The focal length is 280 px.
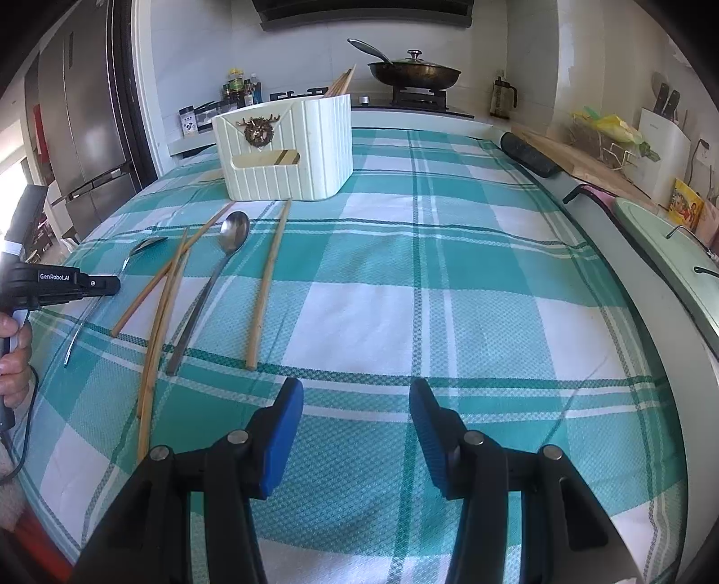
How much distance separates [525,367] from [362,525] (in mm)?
132

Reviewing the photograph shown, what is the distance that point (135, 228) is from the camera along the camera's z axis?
12.59 inches

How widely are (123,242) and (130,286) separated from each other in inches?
5.85

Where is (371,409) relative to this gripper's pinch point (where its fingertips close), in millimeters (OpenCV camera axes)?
(8, 16, 10)

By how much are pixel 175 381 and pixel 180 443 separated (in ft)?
0.145

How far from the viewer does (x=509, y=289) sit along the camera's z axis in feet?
0.645

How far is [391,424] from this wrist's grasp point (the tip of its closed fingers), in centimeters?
2.8

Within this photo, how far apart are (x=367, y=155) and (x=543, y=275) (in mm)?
371

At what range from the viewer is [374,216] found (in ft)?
0.910

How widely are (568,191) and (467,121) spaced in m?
0.439

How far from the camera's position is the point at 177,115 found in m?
0.650

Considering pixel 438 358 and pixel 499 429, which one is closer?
pixel 499 429

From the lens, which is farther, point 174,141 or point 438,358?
point 174,141

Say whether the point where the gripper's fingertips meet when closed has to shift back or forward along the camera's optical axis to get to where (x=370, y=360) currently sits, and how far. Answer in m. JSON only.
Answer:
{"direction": "forward", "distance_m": 0.031}

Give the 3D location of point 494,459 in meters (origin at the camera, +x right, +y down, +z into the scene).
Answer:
(0.040, 0.042, 0.063)

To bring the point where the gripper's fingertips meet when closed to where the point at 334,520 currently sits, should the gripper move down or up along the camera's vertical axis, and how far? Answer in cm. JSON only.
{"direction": "down", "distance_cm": 5.8}

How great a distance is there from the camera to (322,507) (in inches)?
4.05

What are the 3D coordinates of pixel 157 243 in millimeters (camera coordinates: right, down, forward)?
(-249, -85, 276)

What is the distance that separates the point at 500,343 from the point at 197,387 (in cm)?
19.6

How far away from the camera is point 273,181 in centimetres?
29.9

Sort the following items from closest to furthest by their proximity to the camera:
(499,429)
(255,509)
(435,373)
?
(255,509)
(499,429)
(435,373)

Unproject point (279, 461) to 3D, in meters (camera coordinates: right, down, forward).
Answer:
(-0.024, 0.048, 0.076)

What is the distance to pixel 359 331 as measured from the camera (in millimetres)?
176

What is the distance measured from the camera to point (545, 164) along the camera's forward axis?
1.023ft

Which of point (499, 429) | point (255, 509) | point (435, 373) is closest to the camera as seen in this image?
point (255, 509)

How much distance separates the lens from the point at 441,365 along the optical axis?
0.512ft

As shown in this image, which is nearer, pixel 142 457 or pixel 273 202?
pixel 142 457
